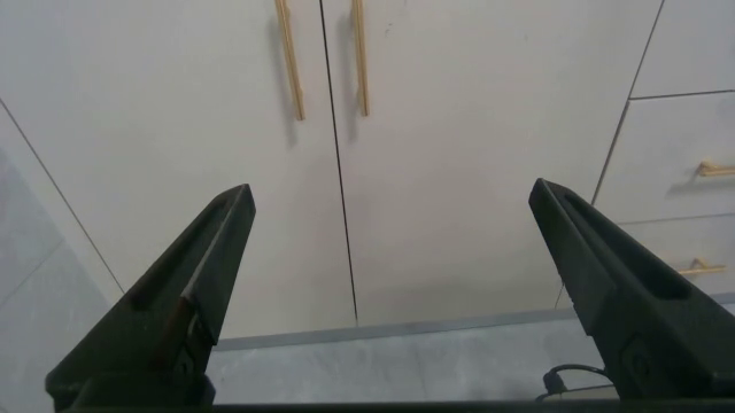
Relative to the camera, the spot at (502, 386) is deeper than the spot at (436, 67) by 278 millimeters.
